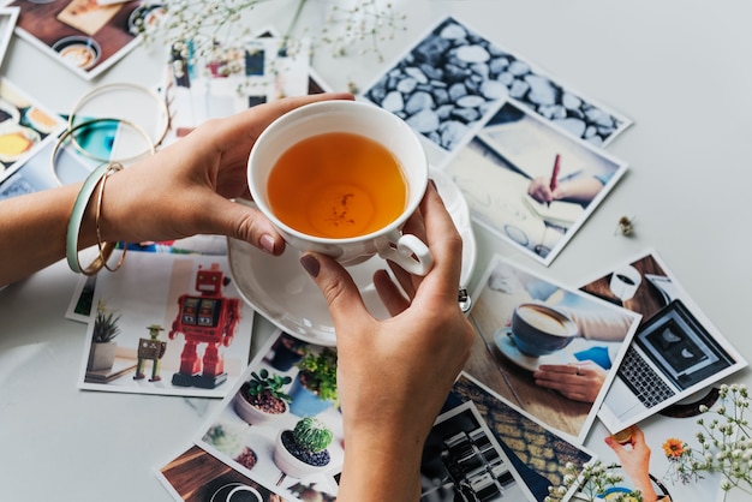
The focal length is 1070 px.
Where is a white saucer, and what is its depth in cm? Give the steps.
Pixel: (302, 292)
Endpoints: (246, 302), (470, 232)
Apparent size = √((470 - 246)² + (302 - 232)²) = 235 px
Physical size ≈ 13.3 cm
Distance from the camera = focal length × physical size / apparent size = 1070 × 13.3 / 235 = 60.6 cm
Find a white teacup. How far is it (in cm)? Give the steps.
Pixel: (363, 127)
Endpoints: (279, 118), (433, 260)
Apparent size = √((433 - 279)² + (260 - 118)²) = 209 px
Physical size ≈ 10.6 cm
Distance from the camera = focal length × physical size / apparent size = 1070 × 10.6 / 209 = 54.3 cm
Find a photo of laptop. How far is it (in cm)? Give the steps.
Pixel: (663, 364)
Endpoints: (604, 418), (703, 327)
Apparent size = √((703 - 604)² + (418 - 327)²) = 134 px
Physical size ≈ 7.8 cm
Distance from the camera = focal length × physical size / apparent size = 1070 × 7.8 / 134 = 62.3 cm
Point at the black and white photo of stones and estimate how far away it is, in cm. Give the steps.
Pixel: (476, 89)
Endpoints: (380, 77), (630, 120)
Apparent size = √((630 - 380)² + (120 - 77)²) = 254 px
Physical size ≈ 16.4 cm
Distance from the camera = focal length × physical size / apparent size = 1070 × 16.4 / 254 = 69.1 cm
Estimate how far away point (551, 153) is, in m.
0.671
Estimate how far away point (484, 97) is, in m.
0.688
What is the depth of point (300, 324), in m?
0.600
